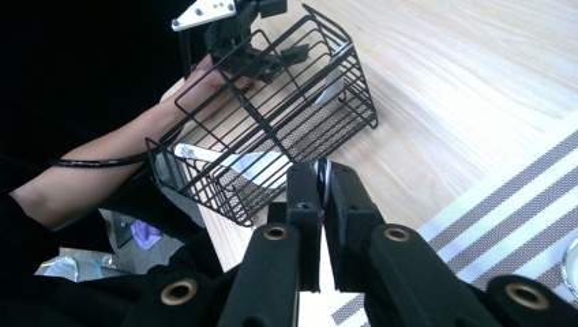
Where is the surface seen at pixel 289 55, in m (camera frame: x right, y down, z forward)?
(0.001, -0.137, 0.376)

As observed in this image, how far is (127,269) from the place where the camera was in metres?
1.322

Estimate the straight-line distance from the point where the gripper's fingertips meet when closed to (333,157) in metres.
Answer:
0.255

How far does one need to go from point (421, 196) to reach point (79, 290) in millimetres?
446

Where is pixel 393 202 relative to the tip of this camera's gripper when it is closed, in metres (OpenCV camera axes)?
(0.100, 0.034, 0.194)

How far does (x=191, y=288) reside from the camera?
5.7 centimetres

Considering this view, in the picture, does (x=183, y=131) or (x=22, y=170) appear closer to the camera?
(x=183, y=131)

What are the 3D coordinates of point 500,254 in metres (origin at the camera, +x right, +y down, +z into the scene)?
(0.179, 0.077, 0.248)

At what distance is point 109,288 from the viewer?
1.375 ft

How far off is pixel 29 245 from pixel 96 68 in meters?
0.869

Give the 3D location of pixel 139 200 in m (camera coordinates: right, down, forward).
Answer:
(-0.277, 0.070, 0.549)

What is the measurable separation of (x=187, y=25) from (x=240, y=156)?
15.4 centimetres

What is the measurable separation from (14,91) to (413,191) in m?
1.314

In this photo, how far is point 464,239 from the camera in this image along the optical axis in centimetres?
26.5

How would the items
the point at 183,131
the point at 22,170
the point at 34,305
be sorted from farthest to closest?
the point at 22,170
the point at 183,131
the point at 34,305

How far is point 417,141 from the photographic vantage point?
323 mm

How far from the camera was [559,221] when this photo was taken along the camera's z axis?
24.1 centimetres

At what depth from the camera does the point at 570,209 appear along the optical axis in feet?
0.792

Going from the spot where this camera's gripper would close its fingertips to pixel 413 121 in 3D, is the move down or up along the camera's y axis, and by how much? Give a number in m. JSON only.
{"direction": "up", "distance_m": 0.053}

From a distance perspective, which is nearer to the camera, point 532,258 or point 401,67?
point 532,258

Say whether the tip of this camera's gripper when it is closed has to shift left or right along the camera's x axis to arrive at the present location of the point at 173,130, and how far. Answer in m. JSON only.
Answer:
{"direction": "left", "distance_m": 0.128}

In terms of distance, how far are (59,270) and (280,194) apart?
1258 mm

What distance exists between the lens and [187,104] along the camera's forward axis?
42.1 cm

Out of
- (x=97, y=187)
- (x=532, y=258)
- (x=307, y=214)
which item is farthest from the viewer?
(x=97, y=187)

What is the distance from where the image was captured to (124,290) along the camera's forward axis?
410 millimetres

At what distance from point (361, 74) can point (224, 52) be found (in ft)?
0.608
